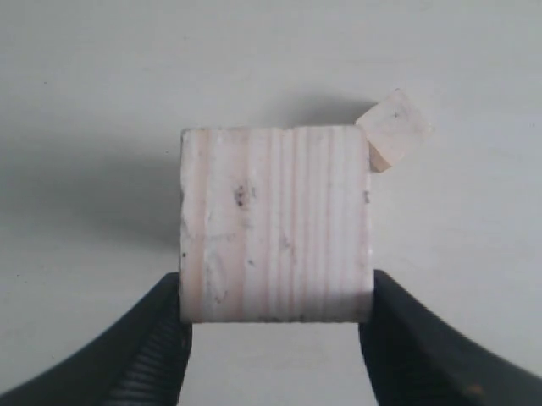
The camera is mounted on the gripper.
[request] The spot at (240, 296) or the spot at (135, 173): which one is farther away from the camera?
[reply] The spot at (135, 173).
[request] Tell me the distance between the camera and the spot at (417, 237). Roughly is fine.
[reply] 31 cm.
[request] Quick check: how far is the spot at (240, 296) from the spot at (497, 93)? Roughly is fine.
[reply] 30 cm.
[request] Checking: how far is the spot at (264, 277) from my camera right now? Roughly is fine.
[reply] 10 cm.
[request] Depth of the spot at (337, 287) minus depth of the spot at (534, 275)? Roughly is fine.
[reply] -20 cm.
